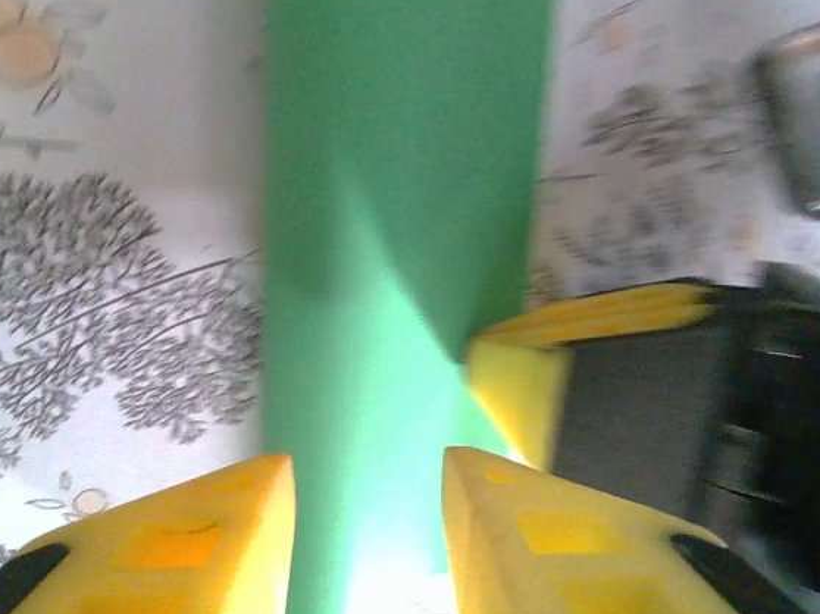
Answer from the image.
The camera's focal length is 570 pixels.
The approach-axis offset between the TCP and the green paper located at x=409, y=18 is 85 millimeters.
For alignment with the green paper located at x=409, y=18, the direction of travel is right.
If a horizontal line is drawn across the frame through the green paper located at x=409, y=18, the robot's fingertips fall below it.
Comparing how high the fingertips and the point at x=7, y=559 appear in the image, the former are higher.
